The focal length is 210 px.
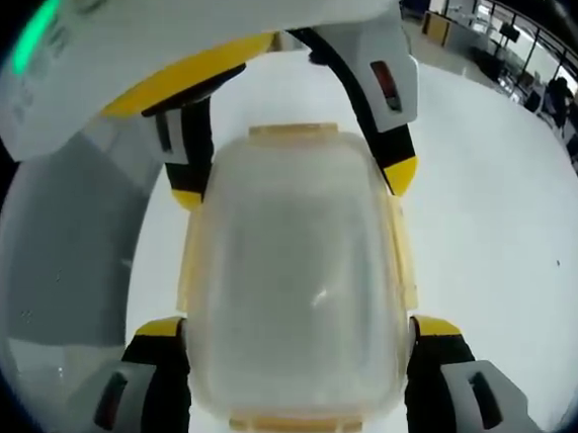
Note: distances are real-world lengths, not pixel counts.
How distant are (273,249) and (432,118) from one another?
0.296 meters

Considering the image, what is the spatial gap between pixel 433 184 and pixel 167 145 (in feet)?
0.792

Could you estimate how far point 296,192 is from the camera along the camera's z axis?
0.180m

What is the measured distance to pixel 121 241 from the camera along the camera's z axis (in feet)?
0.645

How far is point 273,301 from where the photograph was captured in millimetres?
144

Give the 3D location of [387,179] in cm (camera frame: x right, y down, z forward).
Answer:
(5.7, -2.2, 11.5)

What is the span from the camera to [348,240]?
15.9 cm

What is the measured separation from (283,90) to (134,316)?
351mm

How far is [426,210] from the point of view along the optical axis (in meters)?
0.181

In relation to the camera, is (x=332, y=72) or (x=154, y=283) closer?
(x=154, y=283)

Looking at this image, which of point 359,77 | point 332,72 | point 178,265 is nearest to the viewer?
point 359,77

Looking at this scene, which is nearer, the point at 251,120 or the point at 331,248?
the point at 331,248

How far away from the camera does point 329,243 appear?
0.528 feet

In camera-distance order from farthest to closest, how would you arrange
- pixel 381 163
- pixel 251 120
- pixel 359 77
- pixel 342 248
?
pixel 251 120 → pixel 342 248 → pixel 381 163 → pixel 359 77

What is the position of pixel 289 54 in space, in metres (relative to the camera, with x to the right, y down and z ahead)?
(-0.004, -0.349, 0.364)

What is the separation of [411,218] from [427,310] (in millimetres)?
87

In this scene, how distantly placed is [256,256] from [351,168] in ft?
0.361

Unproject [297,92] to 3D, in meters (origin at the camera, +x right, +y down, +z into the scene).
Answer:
(0.011, -0.184, 0.281)

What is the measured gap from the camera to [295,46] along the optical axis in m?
1.372

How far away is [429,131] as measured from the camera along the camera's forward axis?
232 mm

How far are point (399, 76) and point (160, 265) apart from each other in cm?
23.0

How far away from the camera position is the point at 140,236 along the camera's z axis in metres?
0.196

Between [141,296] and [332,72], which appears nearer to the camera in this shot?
[141,296]
